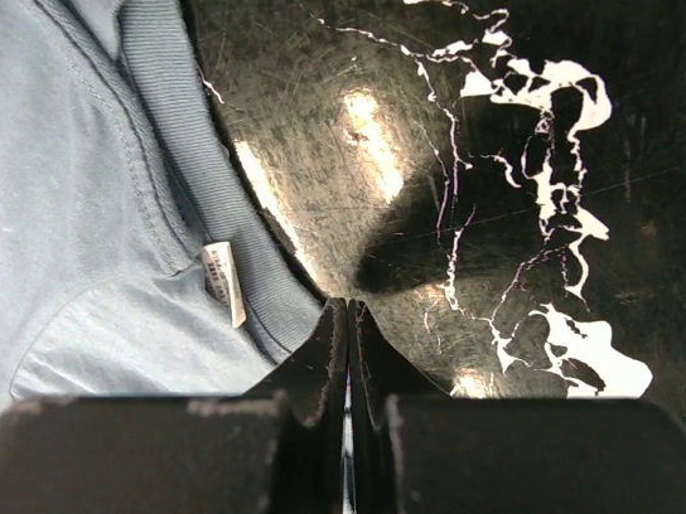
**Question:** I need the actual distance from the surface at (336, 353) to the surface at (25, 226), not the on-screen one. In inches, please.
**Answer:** 6.1in

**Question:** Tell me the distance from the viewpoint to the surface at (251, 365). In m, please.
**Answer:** 0.185m

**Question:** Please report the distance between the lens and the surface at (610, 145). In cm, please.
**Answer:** 10.4cm

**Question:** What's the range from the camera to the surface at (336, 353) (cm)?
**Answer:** 10.2cm

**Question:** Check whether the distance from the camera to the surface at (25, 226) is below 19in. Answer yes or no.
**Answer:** yes

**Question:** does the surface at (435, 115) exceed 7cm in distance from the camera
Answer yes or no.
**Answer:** yes

